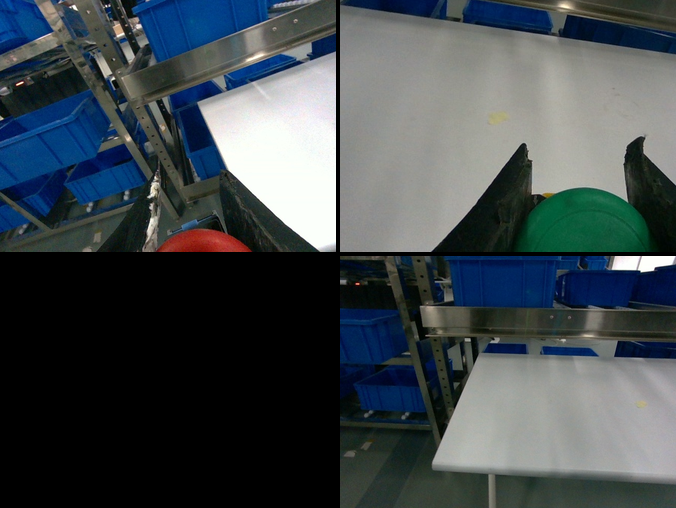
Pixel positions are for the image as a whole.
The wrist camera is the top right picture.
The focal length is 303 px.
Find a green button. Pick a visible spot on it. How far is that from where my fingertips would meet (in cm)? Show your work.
Where the fingertips would meet: at (578, 152), depth ~ 10.1 cm
Green button: at (584, 226), depth ~ 7.1 cm
Ahead = object depth - fingertip depth = 7.1 - 10.1 = -3.0 cm
Right of the fingertips ~ -0.1 cm
Down from the fingertips ~ 1.1 cm
Total distance = sqrt(ahead**2 + right**2 + down**2) = sqrt((-3.0)**2 + (-0.1)**2 + 1.1**2) = 3.2 cm
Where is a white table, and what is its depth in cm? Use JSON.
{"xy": [456, 86], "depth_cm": 50.3}
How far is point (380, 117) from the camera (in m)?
0.422
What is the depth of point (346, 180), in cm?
34.3
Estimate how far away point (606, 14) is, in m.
0.638
